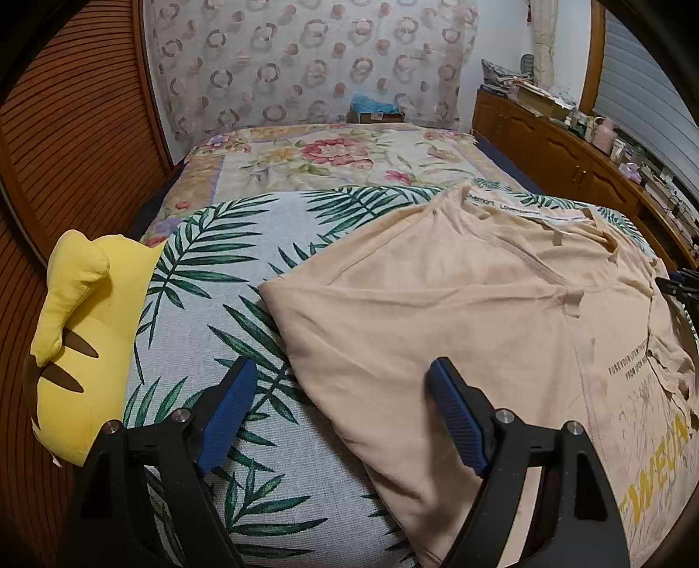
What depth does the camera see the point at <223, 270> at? ~0.158 m
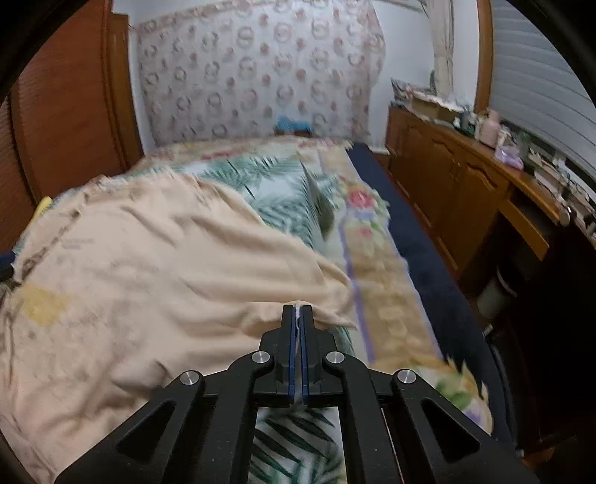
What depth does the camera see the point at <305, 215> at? ~0.283 m
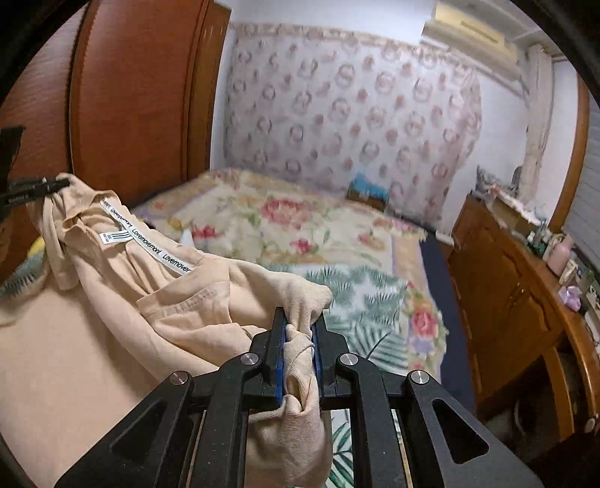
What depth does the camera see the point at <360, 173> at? ~1.886 m
